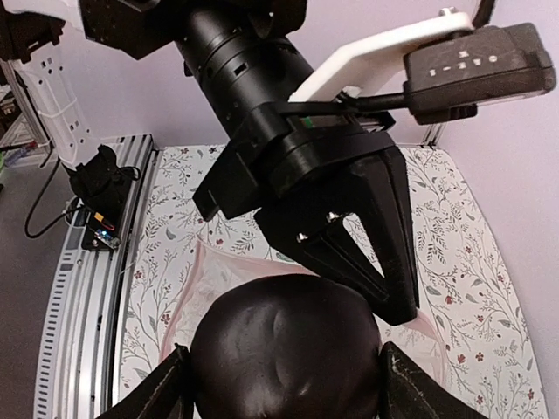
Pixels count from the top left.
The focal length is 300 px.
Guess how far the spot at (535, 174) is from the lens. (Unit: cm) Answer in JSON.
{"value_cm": 40.8}
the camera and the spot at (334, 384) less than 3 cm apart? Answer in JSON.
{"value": false}
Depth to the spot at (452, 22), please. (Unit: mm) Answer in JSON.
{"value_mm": 70}
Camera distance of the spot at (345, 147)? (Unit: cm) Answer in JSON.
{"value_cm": 10.3}
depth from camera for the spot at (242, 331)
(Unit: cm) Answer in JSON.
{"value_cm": 7.9}
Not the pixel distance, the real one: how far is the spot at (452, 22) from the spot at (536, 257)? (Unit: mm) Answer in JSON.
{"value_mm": 563}
